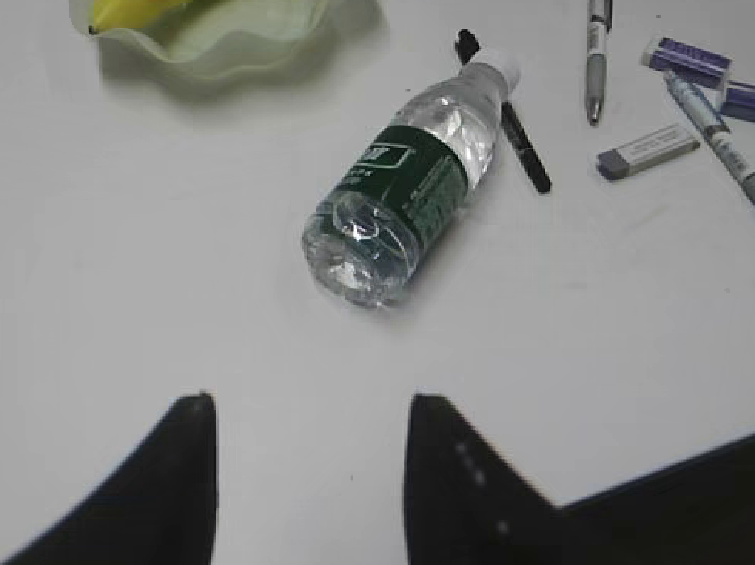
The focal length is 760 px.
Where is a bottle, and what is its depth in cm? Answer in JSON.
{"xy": [407, 190], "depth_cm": 36.2}
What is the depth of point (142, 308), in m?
0.408
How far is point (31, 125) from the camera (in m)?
0.496
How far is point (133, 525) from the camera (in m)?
0.080
